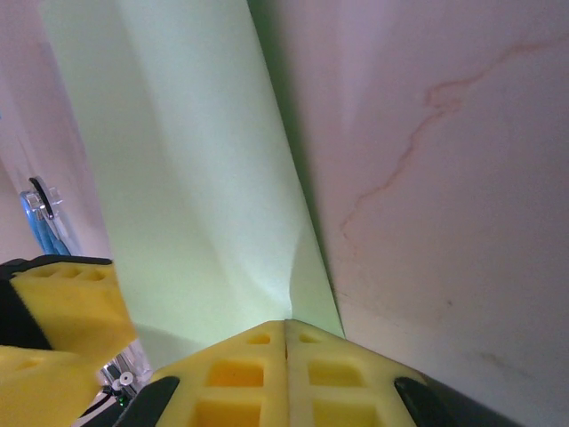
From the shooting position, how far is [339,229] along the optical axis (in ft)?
0.214

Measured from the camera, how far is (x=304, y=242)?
7.1cm

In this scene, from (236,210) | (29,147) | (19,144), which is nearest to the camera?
(236,210)

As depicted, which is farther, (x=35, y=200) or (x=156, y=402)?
(x=35, y=200)

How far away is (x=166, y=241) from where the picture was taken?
0.397 feet

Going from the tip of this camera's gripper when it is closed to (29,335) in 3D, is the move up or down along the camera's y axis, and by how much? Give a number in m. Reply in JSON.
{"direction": "down", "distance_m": 0.020}

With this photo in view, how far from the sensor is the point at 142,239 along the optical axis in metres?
0.128

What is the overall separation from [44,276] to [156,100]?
0.356 feet

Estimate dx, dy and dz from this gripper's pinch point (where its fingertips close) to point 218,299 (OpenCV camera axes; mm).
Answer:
(-22, -6, 17)

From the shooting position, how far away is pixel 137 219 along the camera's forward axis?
12.7cm

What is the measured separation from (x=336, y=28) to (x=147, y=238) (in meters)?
0.102

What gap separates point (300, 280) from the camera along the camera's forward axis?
0.077m

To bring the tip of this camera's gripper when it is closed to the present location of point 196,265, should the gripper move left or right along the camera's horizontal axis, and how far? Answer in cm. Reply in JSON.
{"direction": "left", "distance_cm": 2.9}

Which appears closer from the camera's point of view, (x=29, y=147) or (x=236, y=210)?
(x=236, y=210)

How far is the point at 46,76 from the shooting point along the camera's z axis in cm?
17.2

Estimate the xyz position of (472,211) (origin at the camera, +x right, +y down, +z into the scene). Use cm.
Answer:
(2.5, 0.0, 4.6)

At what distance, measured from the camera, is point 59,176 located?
0.814 ft

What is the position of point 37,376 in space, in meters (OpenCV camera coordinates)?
(-0.067, 0.045, 0.095)

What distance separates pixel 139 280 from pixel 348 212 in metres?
0.102

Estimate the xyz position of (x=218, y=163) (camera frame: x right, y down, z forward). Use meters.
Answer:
(-0.015, -0.012, 0.082)

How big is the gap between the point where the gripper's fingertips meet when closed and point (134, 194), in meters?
0.074

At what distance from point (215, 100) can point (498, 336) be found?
0.217ft

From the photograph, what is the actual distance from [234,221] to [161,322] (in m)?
0.073

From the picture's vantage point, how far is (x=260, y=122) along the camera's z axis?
0.067 meters

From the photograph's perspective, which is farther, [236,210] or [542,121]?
[236,210]

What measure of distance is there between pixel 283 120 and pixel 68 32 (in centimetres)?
10.0

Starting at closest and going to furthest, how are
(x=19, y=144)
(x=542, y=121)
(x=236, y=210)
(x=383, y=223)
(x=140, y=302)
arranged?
(x=542, y=121), (x=383, y=223), (x=236, y=210), (x=140, y=302), (x=19, y=144)
